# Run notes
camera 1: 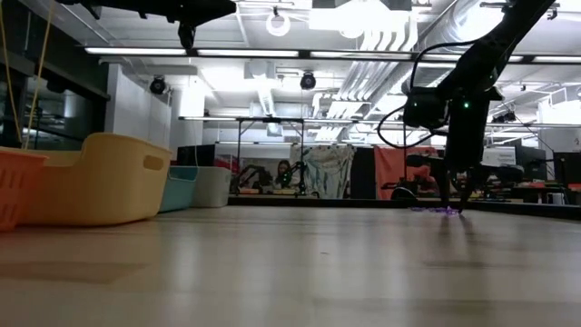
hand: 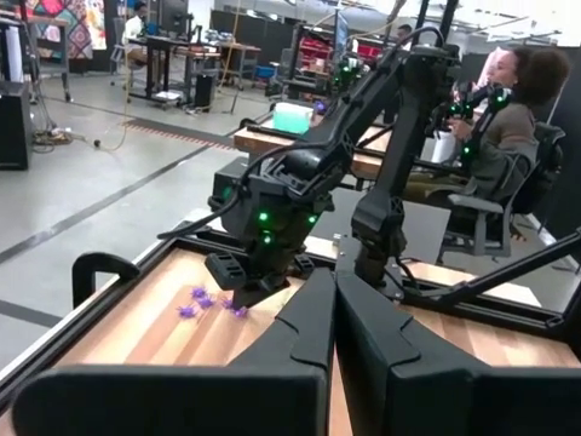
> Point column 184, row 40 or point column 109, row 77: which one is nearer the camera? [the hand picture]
Should be point column 184, row 40.
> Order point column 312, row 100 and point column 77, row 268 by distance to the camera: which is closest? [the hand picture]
Going with point column 77, row 268.
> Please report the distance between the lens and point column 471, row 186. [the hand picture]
Point column 471, row 186 sits about 5.7 feet away.
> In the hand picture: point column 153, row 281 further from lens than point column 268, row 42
nope
